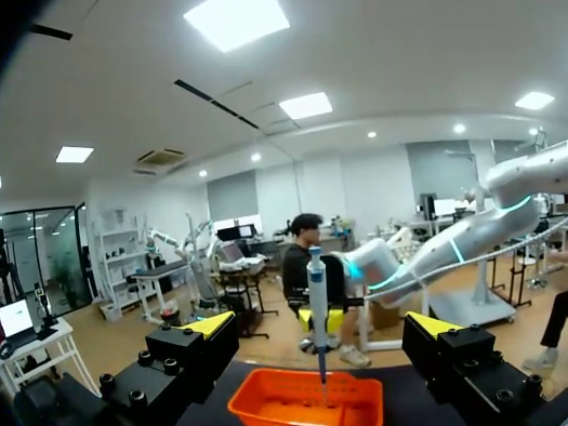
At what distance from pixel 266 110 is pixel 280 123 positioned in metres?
0.538

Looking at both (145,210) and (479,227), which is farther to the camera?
(145,210)

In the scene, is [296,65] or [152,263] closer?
[296,65]

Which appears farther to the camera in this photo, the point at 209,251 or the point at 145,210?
the point at 145,210

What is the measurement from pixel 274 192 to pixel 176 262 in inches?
116.34

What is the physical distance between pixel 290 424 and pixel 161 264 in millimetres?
5174

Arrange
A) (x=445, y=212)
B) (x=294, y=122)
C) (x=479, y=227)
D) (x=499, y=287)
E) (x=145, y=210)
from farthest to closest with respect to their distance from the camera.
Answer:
(x=145, y=210), (x=445, y=212), (x=294, y=122), (x=499, y=287), (x=479, y=227)

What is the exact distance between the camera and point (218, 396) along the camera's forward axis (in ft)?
1.461

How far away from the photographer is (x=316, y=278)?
0.293 metres

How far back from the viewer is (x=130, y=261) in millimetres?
3880

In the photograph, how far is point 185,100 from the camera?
2160 mm

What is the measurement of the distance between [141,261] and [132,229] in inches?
27.67

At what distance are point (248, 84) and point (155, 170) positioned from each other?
10.255ft

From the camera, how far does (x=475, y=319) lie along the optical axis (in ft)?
4.301

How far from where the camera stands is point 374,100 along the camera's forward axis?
271.8 cm

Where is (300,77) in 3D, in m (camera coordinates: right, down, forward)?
(0.120, -1.449, 2.140)

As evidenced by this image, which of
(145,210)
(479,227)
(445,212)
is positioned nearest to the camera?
(479,227)

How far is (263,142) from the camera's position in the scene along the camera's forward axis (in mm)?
3850

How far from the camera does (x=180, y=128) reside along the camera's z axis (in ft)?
9.193

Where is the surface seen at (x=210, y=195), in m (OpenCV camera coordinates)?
(-2.071, -0.518, 6.227)

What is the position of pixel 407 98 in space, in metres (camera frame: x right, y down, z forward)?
(1.646, -1.658, 2.602)

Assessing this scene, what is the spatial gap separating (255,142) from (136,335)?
3.537 meters

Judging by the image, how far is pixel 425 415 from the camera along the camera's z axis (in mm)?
254
